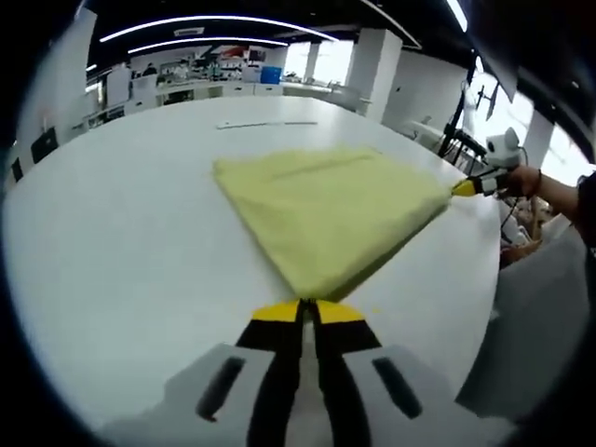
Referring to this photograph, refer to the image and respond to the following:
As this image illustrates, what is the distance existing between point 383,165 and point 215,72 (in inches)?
230.93

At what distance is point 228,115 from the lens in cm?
50.1

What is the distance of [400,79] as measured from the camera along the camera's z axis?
11.424 feet

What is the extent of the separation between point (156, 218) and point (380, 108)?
4.803m

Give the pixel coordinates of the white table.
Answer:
(121, 251)

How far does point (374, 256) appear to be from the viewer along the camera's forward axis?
17.2 centimetres

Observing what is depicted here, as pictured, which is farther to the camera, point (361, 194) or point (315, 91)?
point (315, 91)

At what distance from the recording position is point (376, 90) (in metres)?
3.382

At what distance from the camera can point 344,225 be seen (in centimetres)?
18.6

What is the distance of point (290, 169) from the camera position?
0.273 metres

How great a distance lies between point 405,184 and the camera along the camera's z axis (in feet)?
0.967

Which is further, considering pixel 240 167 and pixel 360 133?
pixel 360 133

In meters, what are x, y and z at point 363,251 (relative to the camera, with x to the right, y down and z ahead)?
(0.051, 0.029, 0.167)

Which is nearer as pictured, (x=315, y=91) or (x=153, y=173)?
(x=153, y=173)

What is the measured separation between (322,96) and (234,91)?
4.932ft

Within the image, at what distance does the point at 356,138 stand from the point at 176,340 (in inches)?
21.88

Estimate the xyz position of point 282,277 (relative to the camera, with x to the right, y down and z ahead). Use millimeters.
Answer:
(-18, 45, 145)

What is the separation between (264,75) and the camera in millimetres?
2059

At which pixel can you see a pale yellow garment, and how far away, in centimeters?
(326, 209), 20.4 centimeters
